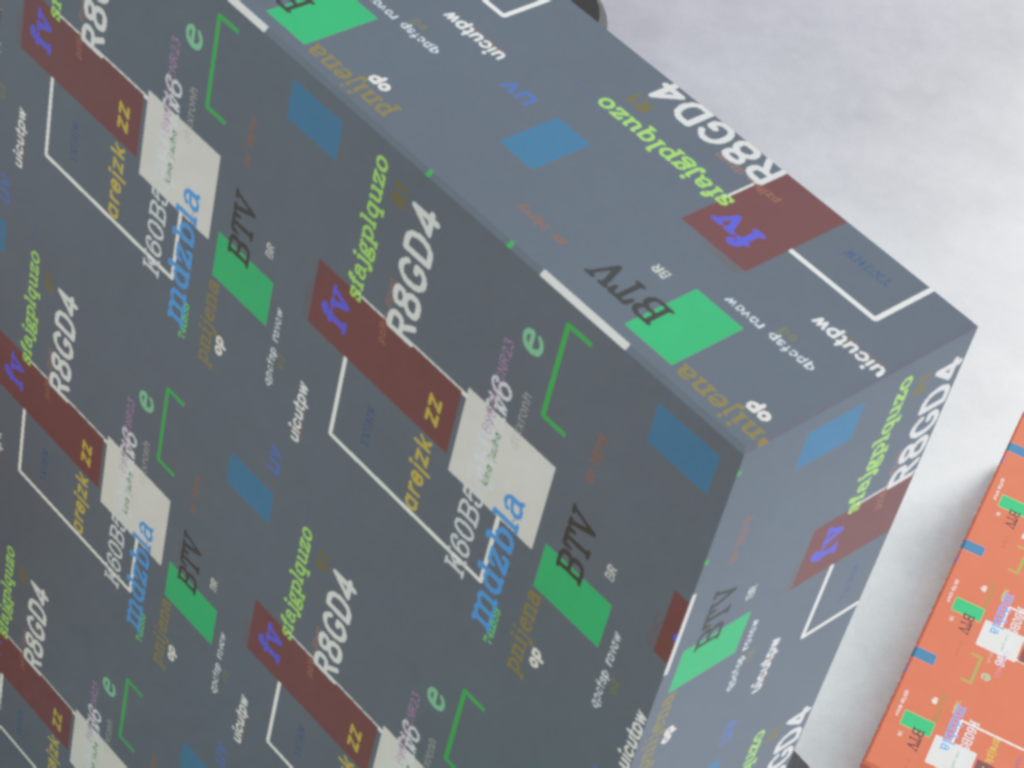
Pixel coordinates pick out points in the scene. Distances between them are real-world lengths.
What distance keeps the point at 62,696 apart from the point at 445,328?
202 mm

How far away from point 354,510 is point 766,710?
81mm

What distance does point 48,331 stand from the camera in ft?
1.65

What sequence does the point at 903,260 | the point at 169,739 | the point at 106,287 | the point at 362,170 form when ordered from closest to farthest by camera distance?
1. the point at 362,170
2. the point at 106,287
3. the point at 169,739
4. the point at 903,260

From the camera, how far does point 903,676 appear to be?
739 millimetres

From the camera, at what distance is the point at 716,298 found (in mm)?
379

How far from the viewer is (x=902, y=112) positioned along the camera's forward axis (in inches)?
40.03

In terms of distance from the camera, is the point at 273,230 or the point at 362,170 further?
the point at 273,230

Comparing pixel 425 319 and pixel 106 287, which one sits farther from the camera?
pixel 106 287

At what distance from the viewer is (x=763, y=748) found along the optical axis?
447mm

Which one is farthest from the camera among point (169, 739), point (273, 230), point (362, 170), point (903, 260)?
point (903, 260)

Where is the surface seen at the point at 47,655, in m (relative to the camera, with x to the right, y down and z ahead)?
(-0.105, 0.061, 0.559)

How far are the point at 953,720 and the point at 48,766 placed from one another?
281 millimetres

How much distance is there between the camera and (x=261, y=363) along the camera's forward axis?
1.461ft

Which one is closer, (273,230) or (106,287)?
(273,230)

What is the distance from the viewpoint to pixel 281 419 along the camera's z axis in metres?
0.45

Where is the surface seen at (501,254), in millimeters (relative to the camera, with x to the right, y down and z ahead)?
(-2, -20, 381)

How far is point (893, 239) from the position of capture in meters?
0.95

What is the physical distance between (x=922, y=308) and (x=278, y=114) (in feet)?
0.36

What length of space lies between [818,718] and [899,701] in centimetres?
4.4

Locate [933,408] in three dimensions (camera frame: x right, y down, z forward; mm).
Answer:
(67, 4, 397)

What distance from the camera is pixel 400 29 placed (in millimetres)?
414
